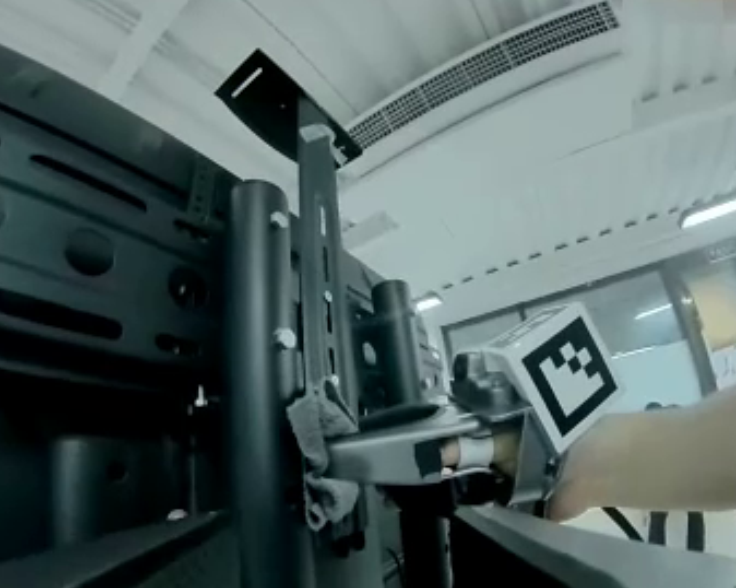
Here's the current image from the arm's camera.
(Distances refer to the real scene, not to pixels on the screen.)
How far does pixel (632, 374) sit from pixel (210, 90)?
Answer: 4.08m
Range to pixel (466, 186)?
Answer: 1.84m
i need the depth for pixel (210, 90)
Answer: 1.41m
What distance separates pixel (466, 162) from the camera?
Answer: 1.67m
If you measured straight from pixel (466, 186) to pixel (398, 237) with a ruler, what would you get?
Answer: 0.75m
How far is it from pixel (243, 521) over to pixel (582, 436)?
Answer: 0.20m
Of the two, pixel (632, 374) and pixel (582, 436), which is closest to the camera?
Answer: pixel (582, 436)
